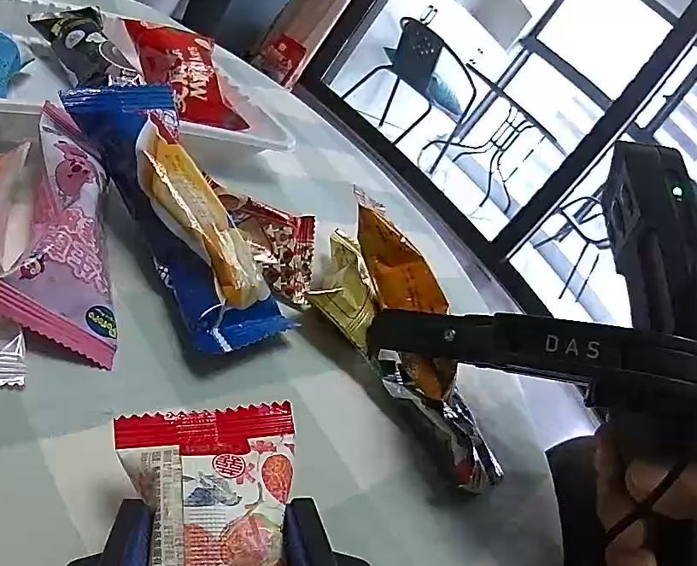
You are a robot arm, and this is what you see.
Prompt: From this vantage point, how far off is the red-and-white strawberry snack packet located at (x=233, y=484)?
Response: 0.4 feet

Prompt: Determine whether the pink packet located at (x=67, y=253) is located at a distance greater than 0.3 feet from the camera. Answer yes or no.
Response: Yes

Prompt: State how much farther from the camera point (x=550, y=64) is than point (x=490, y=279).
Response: 3.5 feet

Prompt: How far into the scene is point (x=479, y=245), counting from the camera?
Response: 7.8 feet

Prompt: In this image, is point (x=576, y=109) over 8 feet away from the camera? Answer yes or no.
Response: Yes

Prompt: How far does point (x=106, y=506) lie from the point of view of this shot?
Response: 0.4 feet

